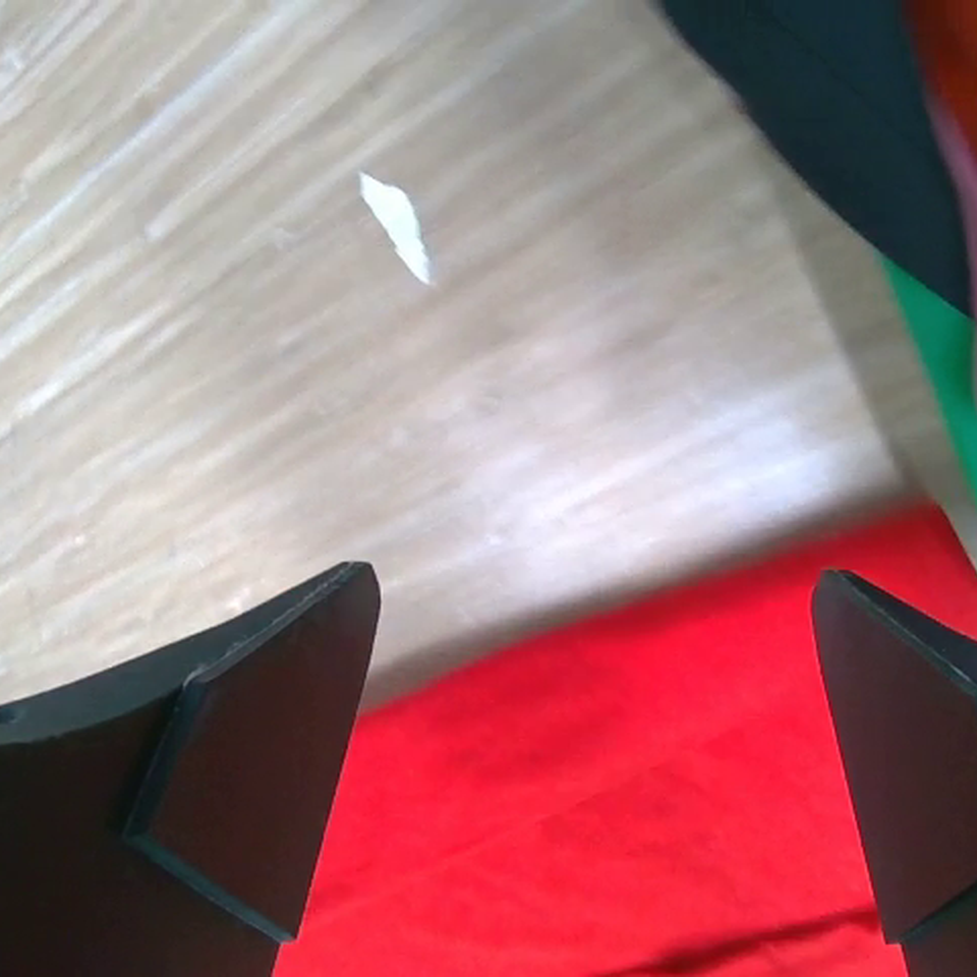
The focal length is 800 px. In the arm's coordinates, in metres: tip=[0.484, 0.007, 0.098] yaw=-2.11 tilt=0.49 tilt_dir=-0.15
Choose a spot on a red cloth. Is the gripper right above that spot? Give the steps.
Red cloth: pixel (615, 798)
Going straight down, the gripper lands at: (650, 434)
Error right in the image ≈ -0.009 m
Error up in the image ≈ -0.143 m
Image right, in the arm's axes = (cos(yaw), sin(yaw)) = (cos(-2.11), sin(-2.11)) = (-0.513, -0.858)
Image up, in the arm's axes = (-sin(yaw), cos(yaw)) = (0.858, -0.513)
Move = error right * image right + error up * image up = -0.009 * (-0.513, -0.858) + (-0.143) * (0.858, -0.513) = (-0.118, 0.081) m
Goal = tip + move = (0.484, 0.007) + (-0.118, 0.081) = (0.366, 0.088) m
Length of the move = sqrt((-0.118)^2 + 0.081^2) = 0.143 m
Lined up (within 0.02 m)? 0.143 >= 0.02, so no
